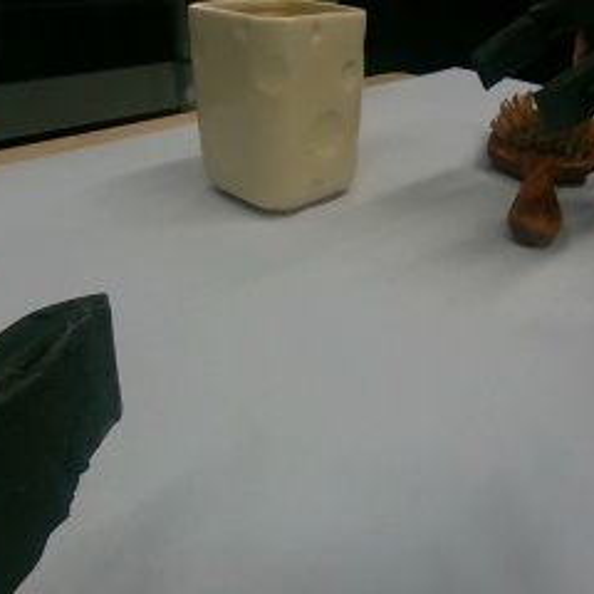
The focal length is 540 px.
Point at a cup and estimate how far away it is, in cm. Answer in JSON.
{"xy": [275, 48], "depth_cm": 27.6}
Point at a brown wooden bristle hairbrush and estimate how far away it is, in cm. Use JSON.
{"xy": [545, 157], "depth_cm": 39.0}
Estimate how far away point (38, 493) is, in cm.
7.0
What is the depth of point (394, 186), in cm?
37.9
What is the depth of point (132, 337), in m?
0.233
